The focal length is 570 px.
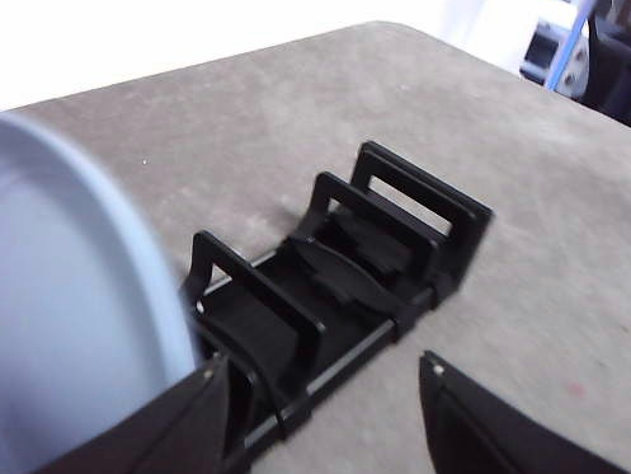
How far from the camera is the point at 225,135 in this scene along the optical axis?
59.3 cm

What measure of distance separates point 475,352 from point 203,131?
34.8cm

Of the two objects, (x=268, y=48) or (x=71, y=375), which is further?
(x=268, y=48)

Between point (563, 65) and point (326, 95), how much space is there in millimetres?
709

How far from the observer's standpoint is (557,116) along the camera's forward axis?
2.463 ft

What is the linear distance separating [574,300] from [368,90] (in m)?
0.373

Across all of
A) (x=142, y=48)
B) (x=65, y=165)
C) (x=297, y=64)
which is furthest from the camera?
(x=297, y=64)

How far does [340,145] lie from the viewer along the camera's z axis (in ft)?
2.020

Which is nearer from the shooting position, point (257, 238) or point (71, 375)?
point (71, 375)

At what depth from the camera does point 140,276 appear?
5.91 inches

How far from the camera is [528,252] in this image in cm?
51.8

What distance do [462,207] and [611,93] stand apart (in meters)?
1.111

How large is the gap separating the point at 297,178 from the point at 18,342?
341mm

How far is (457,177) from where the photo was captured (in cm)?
60.0

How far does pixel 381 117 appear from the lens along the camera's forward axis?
0.675 meters

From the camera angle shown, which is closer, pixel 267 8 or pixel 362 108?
pixel 362 108

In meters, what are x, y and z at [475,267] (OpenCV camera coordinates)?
(0.137, 0.026, 0.492)

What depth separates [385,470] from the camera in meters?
0.336

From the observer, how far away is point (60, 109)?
0.581 m

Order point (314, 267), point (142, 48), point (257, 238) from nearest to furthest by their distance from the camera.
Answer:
1. point (314, 267)
2. point (257, 238)
3. point (142, 48)

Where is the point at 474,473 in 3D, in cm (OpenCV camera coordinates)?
(2.2, 3.3, 8.0)

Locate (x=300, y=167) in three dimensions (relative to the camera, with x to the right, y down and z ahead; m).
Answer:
(-0.015, -0.069, 0.571)

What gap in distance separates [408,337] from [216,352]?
17.4 cm
